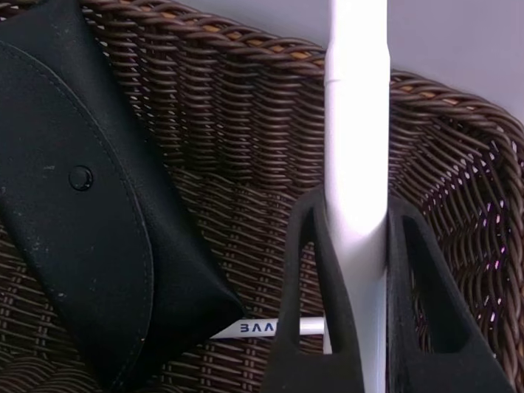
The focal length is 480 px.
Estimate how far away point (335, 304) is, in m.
0.096
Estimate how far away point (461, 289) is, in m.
0.242
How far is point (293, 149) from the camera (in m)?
0.272
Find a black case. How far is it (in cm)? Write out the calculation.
Location: (57, 145)
Endpoints: (4, 222), (153, 142)
Apparent size = sqrt((153 - 4)^2 + (222 - 142)^2) = 169 px
True size ≈ 6.9 cm
Depth = focal length * true size / apparent size = 480 * 6.9 / 169 = 19.6 cm
